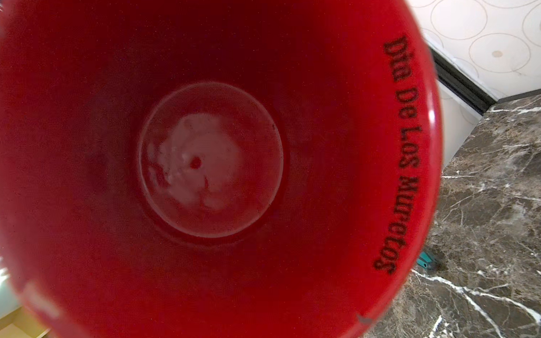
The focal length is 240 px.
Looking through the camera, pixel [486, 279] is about 38.2 cm away.
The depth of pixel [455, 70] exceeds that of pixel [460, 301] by 25.1 cm.
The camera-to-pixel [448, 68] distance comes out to 64.4 cm.
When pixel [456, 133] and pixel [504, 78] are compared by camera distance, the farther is pixel [456, 133].
